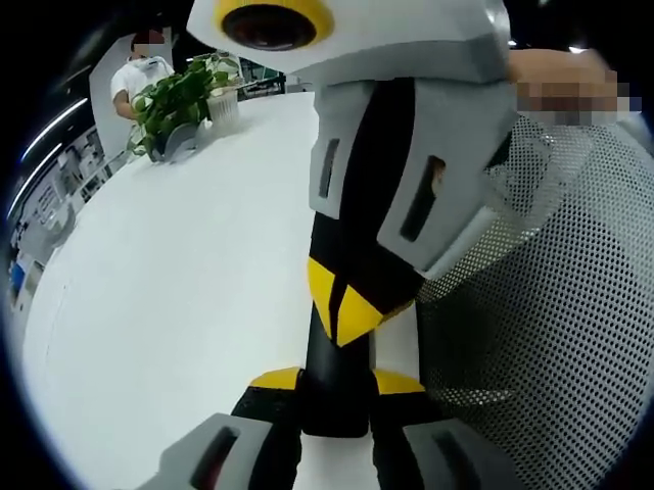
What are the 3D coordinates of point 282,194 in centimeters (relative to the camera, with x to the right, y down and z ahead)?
(-6.9, -8.3, 24.8)

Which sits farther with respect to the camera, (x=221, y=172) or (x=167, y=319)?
(x=221, y=172)

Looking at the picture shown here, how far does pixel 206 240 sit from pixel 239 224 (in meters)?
0.041

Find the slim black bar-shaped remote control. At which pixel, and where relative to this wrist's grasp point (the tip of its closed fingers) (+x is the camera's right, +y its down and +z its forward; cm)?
(337, 383), offset (0.2, 1.2, -2.5)

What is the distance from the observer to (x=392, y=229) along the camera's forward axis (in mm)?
72

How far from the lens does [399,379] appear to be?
0.290 feet

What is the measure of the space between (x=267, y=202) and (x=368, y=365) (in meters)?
0.208

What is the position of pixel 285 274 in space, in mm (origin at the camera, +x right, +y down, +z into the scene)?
(-44, 9, 174)

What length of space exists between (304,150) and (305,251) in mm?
240

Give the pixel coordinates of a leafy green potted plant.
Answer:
(179,102)

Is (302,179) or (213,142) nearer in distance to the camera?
(302,179)

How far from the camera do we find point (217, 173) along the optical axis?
11.89 inches

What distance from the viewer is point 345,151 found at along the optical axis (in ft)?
0.254

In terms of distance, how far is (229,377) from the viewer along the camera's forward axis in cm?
11.8

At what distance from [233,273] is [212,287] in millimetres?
24

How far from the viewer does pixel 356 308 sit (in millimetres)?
96

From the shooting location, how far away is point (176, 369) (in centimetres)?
11.5

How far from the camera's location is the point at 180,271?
173mm

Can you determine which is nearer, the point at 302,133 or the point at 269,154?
the point at 269,154
